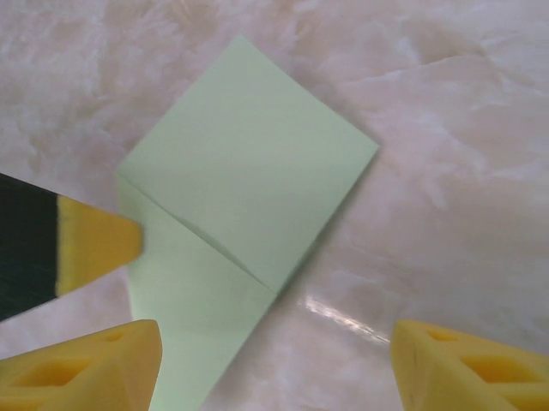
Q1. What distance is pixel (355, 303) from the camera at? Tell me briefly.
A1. Roughly 6.5 inches.

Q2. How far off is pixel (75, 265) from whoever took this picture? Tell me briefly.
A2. 4.2 inches.

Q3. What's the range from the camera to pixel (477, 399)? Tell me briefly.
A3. 2.2 inches from the camera.

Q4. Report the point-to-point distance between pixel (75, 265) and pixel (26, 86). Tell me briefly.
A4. roughly 13.7 inches

